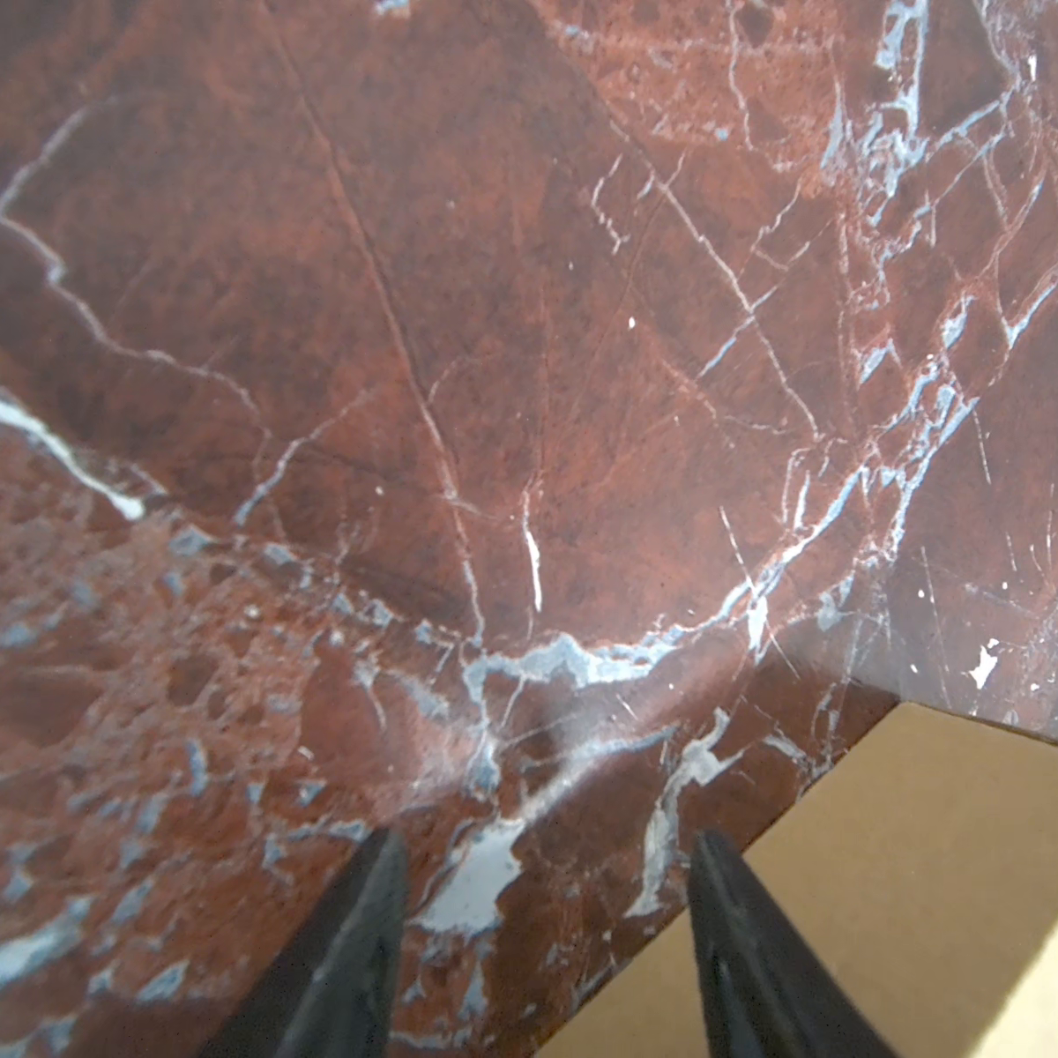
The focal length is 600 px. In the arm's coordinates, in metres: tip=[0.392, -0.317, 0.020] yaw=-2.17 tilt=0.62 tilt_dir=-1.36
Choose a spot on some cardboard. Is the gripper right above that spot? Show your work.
Cardboard: pixel (974, 868)
Spot straight below the gripper: (505, 827)
Offset right in the image ≈ 0.076 m
Offset up in the image ≈ -0.008 m
Image right, in the arm's axes = (cos(yaw), sin(yaw)) = (cos(-2.17), sin(-2.17)) = (-0.564, -0.826)
Image up, in the arm's axes = (-sin(yaw), cos(yaw)) = (0.826, -0.564)
Move = offset right × image right + offset up × image up = 0.076 × (-0.564, -0.826) + (-0.008) × (0.826, -0.564) = (-0.049, -0.058) m
New position = tip + move = (0.392, -0.317) + (-0.049, -0.058) = (0.343, -0.375) m
Distance to move = √((-0.049)² + (-0.058)²) = 0.076 m
Lined up (within 0.02 m)? 0.076 ≥ 0.02, so no
